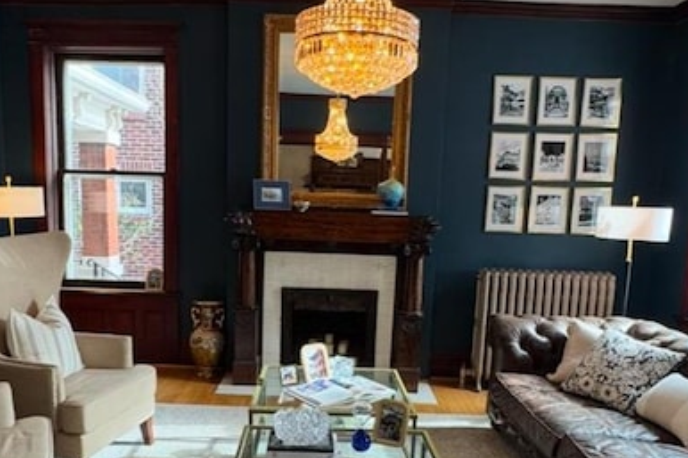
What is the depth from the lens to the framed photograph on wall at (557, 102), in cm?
459.4
